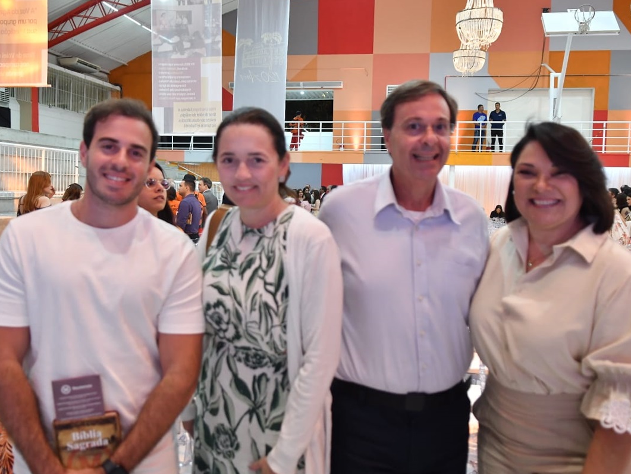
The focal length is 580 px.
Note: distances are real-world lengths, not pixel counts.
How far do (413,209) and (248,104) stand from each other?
4208 millimetres

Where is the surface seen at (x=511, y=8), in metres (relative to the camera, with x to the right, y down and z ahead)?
(5.42, -6.33, 16.14)

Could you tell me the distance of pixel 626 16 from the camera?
15.6m

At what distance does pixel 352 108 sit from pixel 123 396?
16.2m

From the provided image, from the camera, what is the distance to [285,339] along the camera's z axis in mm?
1496

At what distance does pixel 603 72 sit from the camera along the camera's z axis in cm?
1592

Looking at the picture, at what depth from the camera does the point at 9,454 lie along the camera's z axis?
261 centimetres

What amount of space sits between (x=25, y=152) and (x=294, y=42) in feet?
31.8

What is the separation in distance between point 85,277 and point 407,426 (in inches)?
37.8

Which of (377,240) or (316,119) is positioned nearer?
(377,240)

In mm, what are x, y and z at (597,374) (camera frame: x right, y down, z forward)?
(701, 341, 1435)

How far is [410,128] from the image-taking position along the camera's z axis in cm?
169

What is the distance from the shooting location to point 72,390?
1.38 meters

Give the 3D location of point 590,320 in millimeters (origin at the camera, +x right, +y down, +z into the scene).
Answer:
(696, 211, 1461)

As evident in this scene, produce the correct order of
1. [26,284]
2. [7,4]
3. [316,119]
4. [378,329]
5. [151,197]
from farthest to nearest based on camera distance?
[316,119]
[7,4]
[151,197]
[378,329]
[26,284]

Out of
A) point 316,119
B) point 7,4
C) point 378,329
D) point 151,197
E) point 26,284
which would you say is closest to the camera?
point 26,284

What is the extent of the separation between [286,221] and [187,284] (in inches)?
12.0

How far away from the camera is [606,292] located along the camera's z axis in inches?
56.7

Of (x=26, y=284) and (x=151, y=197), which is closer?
(x=26, y=284)

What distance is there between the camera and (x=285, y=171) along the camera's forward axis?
1.64 m

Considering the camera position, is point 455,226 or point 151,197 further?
point 151,197

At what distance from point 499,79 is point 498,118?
2571 millimetres

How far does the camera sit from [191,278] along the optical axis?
1504 millimetres
